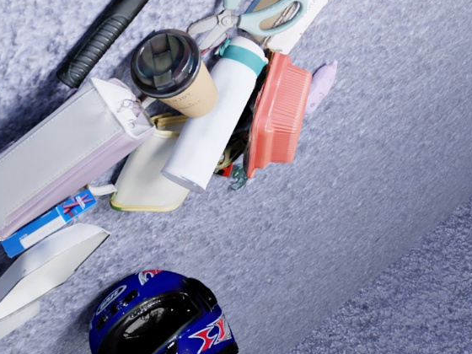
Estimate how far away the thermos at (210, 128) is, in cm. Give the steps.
Edge pixels: (251, 41), (180, 185)
Real span across the view ≈ 22.6 cm
Span in pixels = √((251 - 180)² + (185 - 41)²) = 161 px
Focal length ≈ 770 px
Distance from the camera = focal length · real span / span in pixels = 770 · 22.6 / 161 = 108.1 cm
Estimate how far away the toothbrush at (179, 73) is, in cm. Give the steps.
Edge pixels: (181, 30), (182, 114)
Real span across the view ≈ 11.5 cm
Span in pixels = √((182 - 181)² + (114 - 30)²) = 84 px
Distance from the camera = focal length · real span / span in pixels = 770 · 11.5 / 84 = 105.4 cm
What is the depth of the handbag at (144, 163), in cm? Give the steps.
Edge pixels: (154, 115), (154, 212)
Real span across the view ≈ 14.3 cm
Span in pixels = 212 - 115 = 97 px
Distance from the camera = focal length · real span / span in pixels = 770 · 14.3 / 97 = 113.5 cm
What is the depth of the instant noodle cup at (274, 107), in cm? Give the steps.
Edge pixels: (282, 53), (251, 177)
Real span across the view ≈ 20.2 cm
Span in pixels = √((282 - 251)² + (177 - 53)²) = 128 px
Distance from the camera = focal length · real span / span in pixels = 770 · 20.2 / 128 = 121.5 cm
